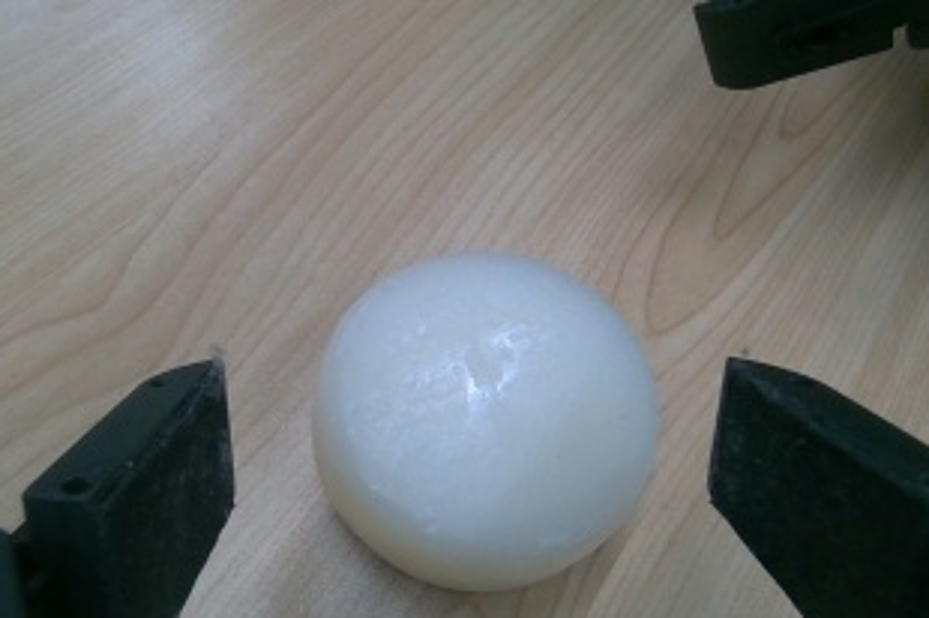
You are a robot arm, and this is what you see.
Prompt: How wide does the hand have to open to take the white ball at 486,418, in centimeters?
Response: about 6.2 centimeters

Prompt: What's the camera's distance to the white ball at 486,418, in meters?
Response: about 0.112 meters

